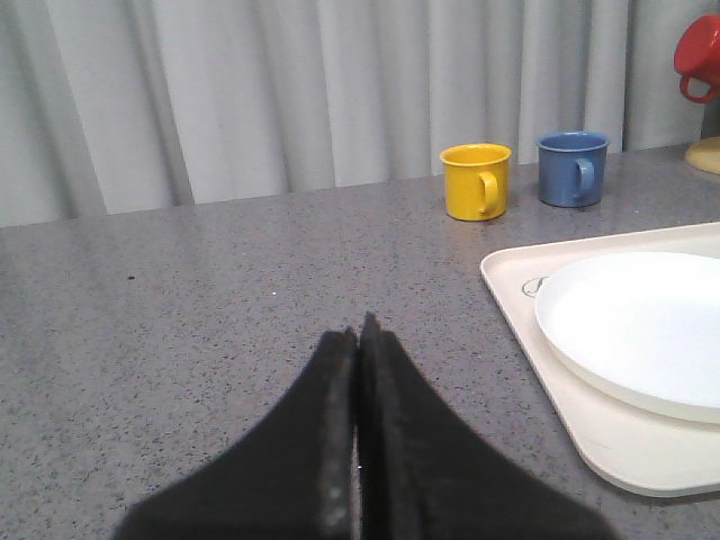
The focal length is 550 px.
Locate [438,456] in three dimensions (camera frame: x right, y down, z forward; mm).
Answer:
(10, 26, 69)

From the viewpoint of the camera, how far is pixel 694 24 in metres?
0.624

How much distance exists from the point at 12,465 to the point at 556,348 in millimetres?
347

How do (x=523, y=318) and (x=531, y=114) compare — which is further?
(x=531, y=114)

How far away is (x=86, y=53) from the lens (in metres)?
0.662

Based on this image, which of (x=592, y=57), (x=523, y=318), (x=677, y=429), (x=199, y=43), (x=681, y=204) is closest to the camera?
(x=677, y=429)

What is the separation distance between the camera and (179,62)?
67.3cm

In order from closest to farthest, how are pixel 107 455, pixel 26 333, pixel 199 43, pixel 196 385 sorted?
pixel 107 455 < pixel 196 385 < pixel 26 333 < pixel 199 43

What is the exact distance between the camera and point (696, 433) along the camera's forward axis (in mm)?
303

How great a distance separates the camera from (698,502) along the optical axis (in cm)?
26.8

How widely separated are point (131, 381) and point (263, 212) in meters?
0.331

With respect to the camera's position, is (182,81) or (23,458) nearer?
(23,458)

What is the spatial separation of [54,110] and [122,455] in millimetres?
532

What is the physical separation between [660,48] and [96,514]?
0.784m

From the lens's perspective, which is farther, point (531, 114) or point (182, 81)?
point (531, 114)

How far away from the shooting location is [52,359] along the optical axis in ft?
1.460

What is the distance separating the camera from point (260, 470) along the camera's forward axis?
0.214ft

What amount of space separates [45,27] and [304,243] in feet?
1.340

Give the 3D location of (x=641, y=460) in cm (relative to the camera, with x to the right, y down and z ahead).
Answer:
(14.7, 11.3, 29.1)

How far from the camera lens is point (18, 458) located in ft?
1.134

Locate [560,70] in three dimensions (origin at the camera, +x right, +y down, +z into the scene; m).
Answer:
(0.260, -0.227, 0.722)

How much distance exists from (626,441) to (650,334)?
0.357 feet

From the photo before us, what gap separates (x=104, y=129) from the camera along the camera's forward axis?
70.1 cm
